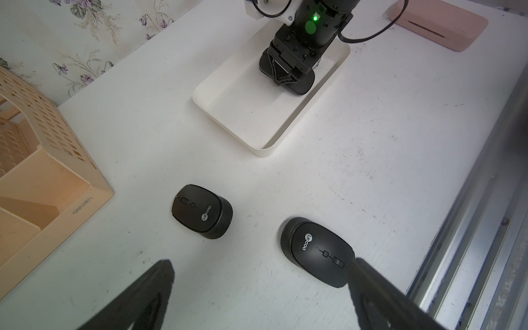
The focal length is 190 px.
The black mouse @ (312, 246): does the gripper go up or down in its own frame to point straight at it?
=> down
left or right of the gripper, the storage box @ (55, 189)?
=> left
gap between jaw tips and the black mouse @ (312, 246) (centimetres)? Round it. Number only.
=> 16
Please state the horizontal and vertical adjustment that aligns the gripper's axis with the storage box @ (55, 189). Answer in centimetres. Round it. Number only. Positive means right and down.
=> [-33, 8]
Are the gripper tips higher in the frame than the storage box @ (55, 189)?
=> no
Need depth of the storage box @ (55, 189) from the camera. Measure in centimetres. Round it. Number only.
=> 30
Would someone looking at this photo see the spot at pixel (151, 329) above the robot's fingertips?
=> no
